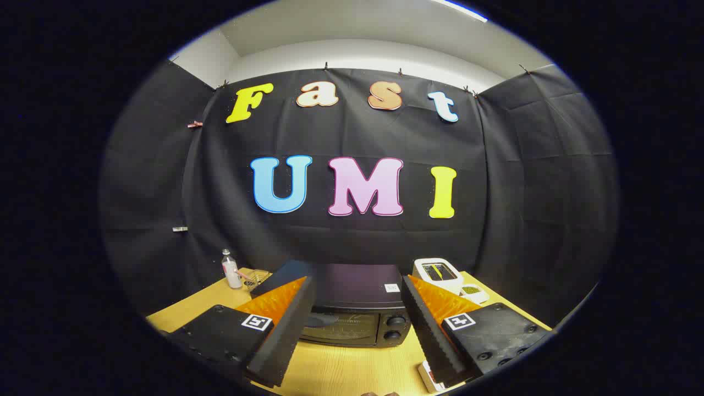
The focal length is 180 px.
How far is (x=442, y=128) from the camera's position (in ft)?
2.959

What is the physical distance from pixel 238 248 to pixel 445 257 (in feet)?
3.656

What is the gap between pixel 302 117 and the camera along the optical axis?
2.681ft

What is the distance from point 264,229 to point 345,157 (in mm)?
564

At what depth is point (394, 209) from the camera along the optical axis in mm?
852

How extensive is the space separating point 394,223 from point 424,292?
2.473 ft

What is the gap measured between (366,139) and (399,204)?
1.325ft

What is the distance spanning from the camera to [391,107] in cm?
87.7

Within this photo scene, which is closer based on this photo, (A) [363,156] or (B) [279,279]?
(B) [279,279]

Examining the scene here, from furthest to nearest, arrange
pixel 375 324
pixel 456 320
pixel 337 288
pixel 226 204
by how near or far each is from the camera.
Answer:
pixel 226 204 > pixel 337 288 > pixel 375 324 > pixel 456 320

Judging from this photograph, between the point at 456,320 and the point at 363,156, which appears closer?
the point at 456,320

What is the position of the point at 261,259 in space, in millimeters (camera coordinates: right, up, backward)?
(-485, -316, -782)

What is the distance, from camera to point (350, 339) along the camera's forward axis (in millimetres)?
278

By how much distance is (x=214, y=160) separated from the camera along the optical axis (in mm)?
746

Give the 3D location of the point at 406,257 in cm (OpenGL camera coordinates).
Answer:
(24.5, -30.1, -84.8)

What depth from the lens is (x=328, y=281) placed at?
371 mm

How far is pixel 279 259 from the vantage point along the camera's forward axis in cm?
79.4
